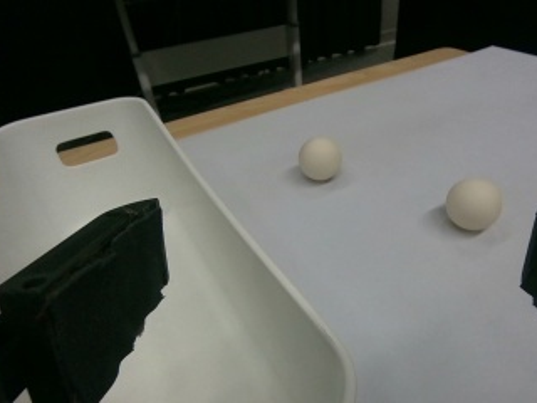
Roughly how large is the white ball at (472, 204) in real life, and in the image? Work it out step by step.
Real size ≈ 3.9 cm
Endpoints: (445, 204), (500, 204)
Size in pixels = 500 - 445 = 55 px
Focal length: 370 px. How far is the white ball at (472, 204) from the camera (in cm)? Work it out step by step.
Distance = focal length · real size / size in pixels = 370 · 3.9 / 55 = 26.2 cm
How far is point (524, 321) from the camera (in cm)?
22.3
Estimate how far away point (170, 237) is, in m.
0.287
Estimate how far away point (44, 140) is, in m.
0.259
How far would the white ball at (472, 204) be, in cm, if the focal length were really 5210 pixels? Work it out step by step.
Distance = focal length · real size / size in pixels = 5210 · 3.9 / 55 = 369.4 cm
